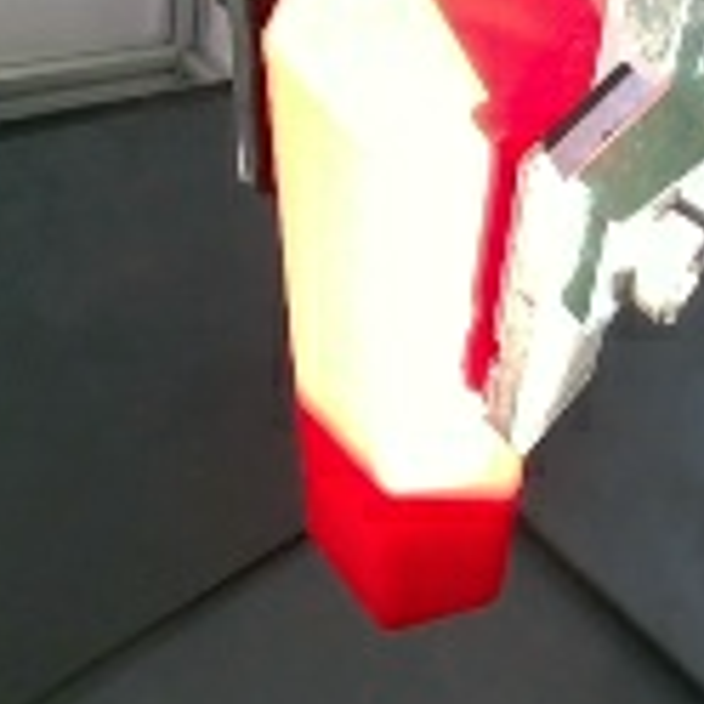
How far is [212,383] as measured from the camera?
52.2cm

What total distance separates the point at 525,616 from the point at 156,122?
0.319 meters

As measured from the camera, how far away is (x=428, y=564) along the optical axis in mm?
166

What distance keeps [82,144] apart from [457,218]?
407 millimetres

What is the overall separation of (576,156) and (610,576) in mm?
506

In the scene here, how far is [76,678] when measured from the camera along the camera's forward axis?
448 millimetres

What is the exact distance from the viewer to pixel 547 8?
0.129 meters

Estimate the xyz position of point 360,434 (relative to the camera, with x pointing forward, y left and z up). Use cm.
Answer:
(14.7, -0.1, -1.0)

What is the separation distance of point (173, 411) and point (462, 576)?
1.154 feet

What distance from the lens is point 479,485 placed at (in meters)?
0.156

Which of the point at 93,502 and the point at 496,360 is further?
the point at 93,502

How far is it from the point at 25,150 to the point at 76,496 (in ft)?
0.451

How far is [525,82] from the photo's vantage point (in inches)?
4.76

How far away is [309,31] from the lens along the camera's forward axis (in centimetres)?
12.5

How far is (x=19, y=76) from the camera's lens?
929 millimetres

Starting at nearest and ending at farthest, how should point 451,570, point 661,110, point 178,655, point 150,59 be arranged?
1. point 661,110
2. point 451,570
3. point 178,655
4. point 150,59

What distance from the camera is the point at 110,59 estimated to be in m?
1.024

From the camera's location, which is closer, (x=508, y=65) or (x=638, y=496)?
(x=508, y=65)

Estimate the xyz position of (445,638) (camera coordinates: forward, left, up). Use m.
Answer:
(0.531, -0.057, -0.130)

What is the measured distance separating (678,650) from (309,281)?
483mm

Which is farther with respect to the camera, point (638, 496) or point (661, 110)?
point (638, 496)

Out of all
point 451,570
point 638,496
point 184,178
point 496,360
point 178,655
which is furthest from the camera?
point 638,496

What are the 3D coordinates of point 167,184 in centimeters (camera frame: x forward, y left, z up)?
(52.0, 10.7, 7.2)
